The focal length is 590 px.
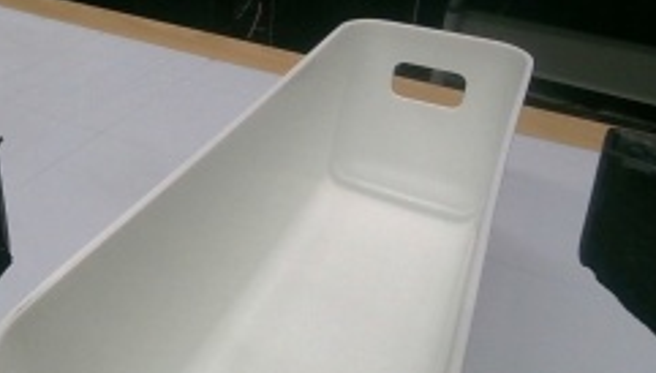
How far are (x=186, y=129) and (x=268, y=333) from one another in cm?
18.5

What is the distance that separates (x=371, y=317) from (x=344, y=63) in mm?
138

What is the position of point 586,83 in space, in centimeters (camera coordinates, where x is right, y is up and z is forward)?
(70.7, 29.2, 173.2)

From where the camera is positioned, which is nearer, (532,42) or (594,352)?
(594,352)

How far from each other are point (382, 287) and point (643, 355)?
115 millimetres

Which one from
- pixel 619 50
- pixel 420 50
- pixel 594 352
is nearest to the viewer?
pixel 594 352

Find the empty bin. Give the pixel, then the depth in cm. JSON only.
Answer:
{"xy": [118, 254], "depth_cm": 16.8}

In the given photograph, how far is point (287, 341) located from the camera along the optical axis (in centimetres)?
26.1

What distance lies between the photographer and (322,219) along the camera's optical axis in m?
0.336

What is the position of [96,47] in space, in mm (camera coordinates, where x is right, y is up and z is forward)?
(-206, 123, 497)

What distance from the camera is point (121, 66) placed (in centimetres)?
47.1

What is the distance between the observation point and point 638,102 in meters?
1.815

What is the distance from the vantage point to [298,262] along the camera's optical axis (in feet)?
0.997

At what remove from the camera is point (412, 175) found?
0.359 meters

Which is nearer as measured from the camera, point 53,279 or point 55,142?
point 53,279

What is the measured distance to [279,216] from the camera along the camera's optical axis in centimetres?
29.8

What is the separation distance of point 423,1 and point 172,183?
1.738 m

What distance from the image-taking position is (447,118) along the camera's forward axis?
13.51 inches
